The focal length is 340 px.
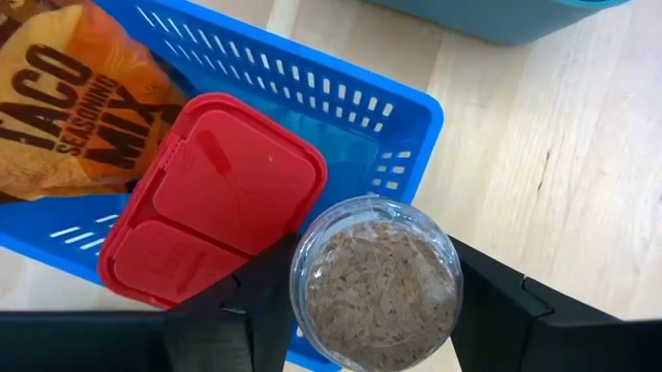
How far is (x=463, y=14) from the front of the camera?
152 millimetres

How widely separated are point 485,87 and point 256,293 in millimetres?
165

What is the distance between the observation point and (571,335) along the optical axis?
0.050 m

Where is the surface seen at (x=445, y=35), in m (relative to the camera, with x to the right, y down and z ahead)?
(0.059, -0.082, 0.177)

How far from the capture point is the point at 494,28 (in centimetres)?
15.6

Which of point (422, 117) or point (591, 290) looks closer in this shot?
point (422, 117)

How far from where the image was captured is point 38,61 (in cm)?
9.2

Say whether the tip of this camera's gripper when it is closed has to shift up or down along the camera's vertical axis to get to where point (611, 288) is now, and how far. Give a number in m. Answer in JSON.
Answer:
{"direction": "down", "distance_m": 0.035}

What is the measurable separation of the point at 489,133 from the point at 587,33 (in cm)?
7.4

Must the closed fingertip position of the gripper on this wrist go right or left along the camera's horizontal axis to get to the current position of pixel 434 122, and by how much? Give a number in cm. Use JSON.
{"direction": "right", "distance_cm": 2.7}

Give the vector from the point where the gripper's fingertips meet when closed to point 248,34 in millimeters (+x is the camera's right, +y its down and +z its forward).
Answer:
(-41, -75, 11)

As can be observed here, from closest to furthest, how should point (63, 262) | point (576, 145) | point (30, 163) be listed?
point (30, 163) < point (63, 262) < point (576, 145)

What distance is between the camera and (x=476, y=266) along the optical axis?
8.0cm

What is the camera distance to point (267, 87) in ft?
0.524

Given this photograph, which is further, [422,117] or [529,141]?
[529,141]

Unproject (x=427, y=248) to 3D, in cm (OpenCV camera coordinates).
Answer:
(2.0, 1.3, 7.1)

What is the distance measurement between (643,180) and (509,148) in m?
0.074

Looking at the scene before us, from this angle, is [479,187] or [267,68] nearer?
[267,68]

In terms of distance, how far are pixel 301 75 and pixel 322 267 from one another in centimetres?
9.2

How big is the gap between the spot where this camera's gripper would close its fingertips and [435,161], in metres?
0.089

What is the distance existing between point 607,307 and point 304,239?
0.191 metres

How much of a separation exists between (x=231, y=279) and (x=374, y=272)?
0.031 metres

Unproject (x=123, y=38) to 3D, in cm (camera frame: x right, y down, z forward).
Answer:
(-6.9, -4.9, 10.8)

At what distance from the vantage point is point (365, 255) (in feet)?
0.230

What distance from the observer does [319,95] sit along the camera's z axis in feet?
0.487

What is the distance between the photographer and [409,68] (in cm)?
17.8

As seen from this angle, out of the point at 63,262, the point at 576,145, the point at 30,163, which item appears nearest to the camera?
the point at 30,163
